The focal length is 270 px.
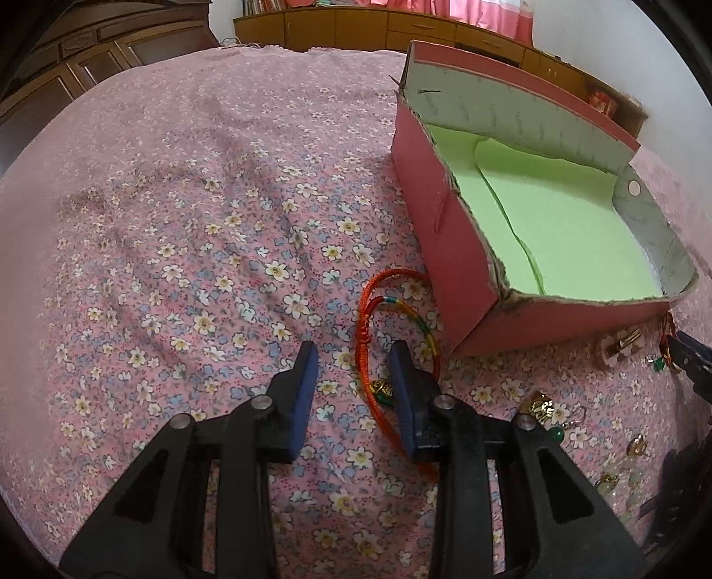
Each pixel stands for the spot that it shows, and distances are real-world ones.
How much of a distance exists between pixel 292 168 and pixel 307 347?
0.343ft

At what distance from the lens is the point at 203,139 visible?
173 millimetres

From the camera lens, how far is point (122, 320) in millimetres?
87

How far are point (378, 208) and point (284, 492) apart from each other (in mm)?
126

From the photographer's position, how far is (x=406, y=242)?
0.395 feet

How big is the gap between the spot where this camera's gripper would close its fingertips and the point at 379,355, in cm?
4.0

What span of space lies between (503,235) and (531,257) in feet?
0.06

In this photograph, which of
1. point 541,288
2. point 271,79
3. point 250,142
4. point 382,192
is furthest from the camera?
point 271,79

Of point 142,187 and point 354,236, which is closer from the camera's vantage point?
point 354,236

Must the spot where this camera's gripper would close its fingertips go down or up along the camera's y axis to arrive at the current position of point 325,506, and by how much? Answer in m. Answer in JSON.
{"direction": "down", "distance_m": 0.033}

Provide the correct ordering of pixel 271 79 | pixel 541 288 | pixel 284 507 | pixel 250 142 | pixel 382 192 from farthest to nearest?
1. pixel 271 79
2. pixel 250 142
3. pixel 382 192
4. pixel 541 288
5. pixel 284 507

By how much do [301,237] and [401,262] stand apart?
4.4 cm

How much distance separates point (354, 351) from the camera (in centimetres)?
9.3

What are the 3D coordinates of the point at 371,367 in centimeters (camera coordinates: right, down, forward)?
(0.7, 2.8, 9.1)

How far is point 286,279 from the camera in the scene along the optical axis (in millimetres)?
103

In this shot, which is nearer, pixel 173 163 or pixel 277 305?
pixel 277 305

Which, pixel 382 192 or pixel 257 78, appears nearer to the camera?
pixel 382 192

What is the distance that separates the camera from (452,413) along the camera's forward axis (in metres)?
0.07

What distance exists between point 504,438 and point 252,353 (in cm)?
8.6

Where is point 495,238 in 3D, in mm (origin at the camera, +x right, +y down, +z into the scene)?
(73, -24, 124)

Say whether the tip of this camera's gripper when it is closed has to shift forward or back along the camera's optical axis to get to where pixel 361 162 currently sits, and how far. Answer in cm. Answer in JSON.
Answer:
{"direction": "forward", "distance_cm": 2.6}

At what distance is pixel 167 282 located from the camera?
99 millimetres

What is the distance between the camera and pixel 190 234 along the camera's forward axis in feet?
0.37

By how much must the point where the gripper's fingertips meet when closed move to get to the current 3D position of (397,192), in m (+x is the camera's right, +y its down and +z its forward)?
(0.025, -0.085, 0.010)

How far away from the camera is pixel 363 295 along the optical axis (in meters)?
0.10

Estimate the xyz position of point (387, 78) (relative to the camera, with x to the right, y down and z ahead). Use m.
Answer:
(0.046, -0.267, 0.278)

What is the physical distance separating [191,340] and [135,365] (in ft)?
0.09
